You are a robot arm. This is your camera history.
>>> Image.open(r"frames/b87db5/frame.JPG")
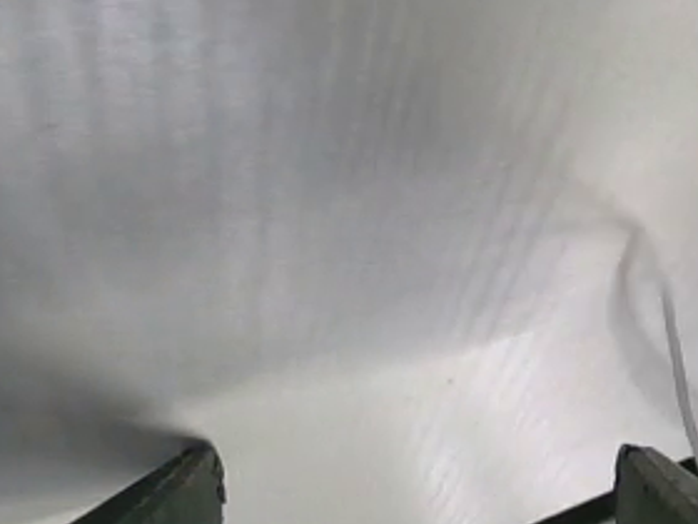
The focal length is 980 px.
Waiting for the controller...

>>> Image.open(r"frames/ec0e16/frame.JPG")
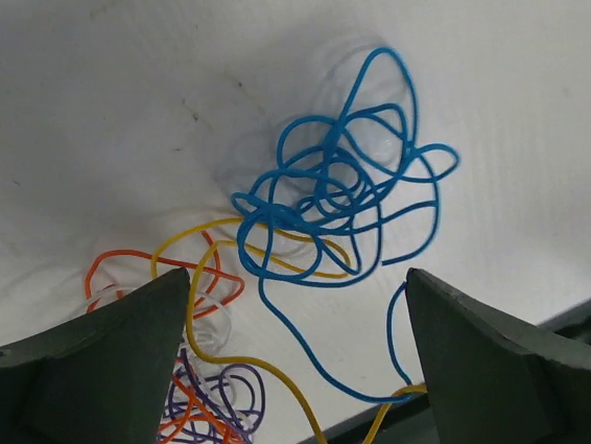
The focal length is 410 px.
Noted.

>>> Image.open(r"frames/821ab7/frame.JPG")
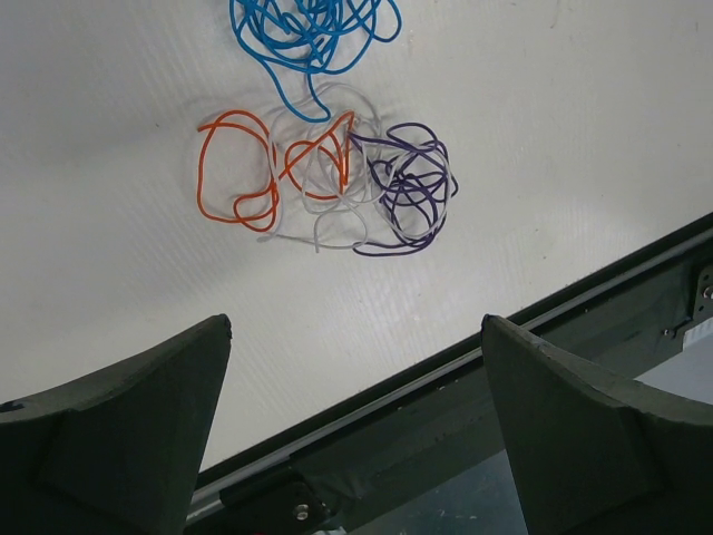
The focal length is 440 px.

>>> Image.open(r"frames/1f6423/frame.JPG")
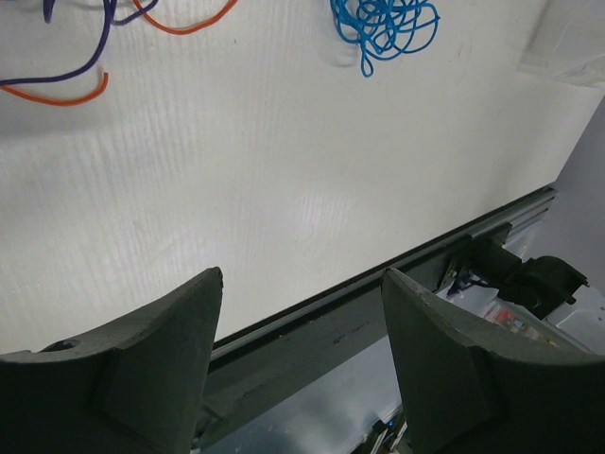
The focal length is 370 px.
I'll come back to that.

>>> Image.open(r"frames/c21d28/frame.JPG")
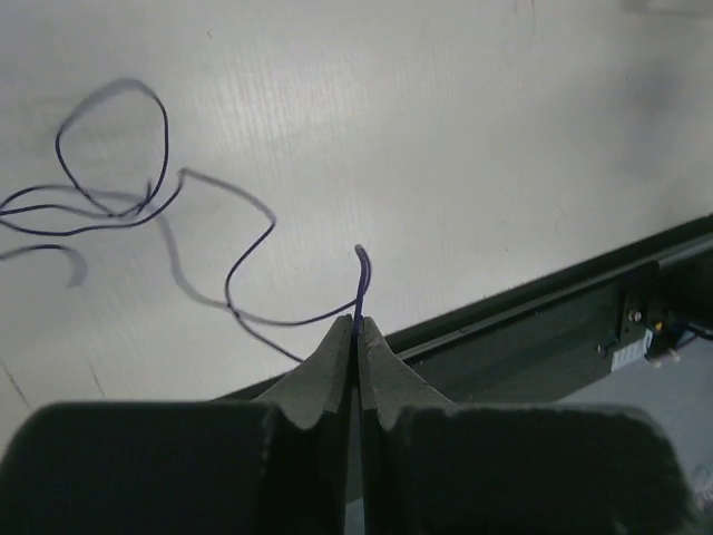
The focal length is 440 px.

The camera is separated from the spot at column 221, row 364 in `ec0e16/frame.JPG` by 205 mm.
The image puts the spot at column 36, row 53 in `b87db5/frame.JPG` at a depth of 73 mm.
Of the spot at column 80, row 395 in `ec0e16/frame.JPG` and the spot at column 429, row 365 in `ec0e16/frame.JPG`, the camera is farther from the spot at column 429, row 365 in `ec0e16/frame.JPG`.
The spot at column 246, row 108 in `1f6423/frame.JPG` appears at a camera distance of 217 mm.
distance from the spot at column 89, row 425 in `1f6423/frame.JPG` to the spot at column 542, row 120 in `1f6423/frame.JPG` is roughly 615 mm
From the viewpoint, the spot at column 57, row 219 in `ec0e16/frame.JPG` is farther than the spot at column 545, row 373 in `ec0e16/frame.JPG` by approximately 74 mm.
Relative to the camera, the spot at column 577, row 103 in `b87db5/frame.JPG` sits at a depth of 105 mm.
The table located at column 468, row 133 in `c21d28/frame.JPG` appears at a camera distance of 334 mm.
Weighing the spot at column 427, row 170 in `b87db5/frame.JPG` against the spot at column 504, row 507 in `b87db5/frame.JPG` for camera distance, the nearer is the spot at column 427, row 170 in `b87db5/frame.JPG`.
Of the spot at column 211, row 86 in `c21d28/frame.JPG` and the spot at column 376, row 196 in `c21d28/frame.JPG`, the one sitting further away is the spot at column 376, row 196 in `c21d28/frame.JPG`.
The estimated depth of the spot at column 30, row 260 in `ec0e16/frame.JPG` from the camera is 144 mm.
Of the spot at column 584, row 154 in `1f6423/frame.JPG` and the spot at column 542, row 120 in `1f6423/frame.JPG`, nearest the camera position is the spot at column 542, row 120 in `1f6423/frame.JPG`.
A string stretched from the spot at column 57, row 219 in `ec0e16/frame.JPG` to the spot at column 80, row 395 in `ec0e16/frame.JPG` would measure 81 mm.
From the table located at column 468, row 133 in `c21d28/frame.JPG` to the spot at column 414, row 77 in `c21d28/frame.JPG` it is 63 mm.
